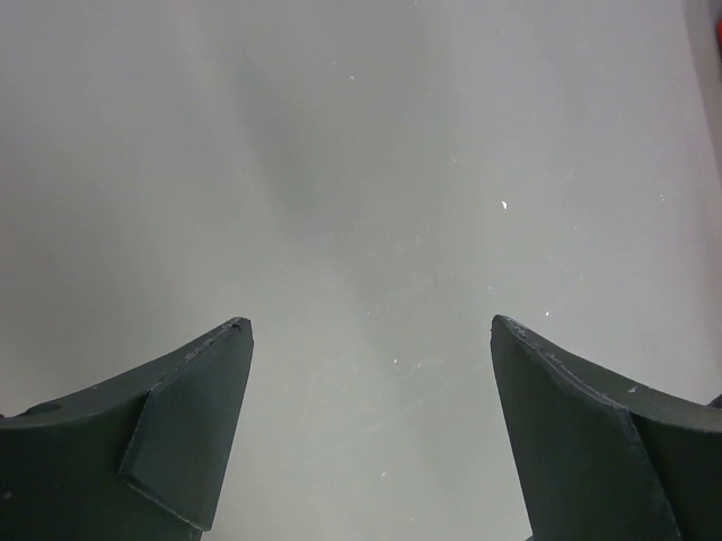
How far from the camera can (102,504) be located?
2.76 inches

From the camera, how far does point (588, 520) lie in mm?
83

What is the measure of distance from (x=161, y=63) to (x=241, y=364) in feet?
0.730

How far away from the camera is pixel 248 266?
30.0 cm

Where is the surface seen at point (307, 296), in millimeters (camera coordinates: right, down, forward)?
(-42, 18, 316)

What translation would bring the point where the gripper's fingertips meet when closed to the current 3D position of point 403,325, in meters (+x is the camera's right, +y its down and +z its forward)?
(0.027, 0.023, 0.194)

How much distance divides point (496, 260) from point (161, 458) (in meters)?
0.320

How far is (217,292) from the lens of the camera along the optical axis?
295 mm

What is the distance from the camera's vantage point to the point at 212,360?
11.4 cm

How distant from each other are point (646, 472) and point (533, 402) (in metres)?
0.046

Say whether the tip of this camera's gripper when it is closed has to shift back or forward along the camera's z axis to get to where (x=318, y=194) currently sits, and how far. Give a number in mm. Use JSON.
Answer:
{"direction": "forward", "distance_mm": 161}

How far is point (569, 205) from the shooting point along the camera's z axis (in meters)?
0.385

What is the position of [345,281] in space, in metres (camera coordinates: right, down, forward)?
(-0.015, 0.007, 0.324)

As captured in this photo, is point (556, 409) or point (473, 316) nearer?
point (556, 409)

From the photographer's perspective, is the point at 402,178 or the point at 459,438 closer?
the point at 402,178

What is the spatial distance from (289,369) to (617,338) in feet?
1.034

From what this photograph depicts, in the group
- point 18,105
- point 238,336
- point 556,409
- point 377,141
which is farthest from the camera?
point 377,141

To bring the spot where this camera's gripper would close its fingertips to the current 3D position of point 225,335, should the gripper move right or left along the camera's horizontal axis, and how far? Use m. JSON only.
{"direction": "left", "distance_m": 0.041}

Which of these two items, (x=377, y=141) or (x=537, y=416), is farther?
(x=377, y=141)

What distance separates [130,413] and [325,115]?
0.871ft

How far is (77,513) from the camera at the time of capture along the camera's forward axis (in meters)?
0.066

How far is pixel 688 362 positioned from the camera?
459 mm

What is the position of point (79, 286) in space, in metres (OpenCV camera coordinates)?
(-0.176, 0.010, 0.267)

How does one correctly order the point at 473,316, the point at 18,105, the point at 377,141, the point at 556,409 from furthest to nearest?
the point at 473,316 → the point at 377,141 → the point at 18,105 → the point at 556,409

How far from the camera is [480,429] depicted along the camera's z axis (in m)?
0.378

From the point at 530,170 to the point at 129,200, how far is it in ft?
0.996

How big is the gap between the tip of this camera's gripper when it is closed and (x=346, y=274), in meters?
0.176
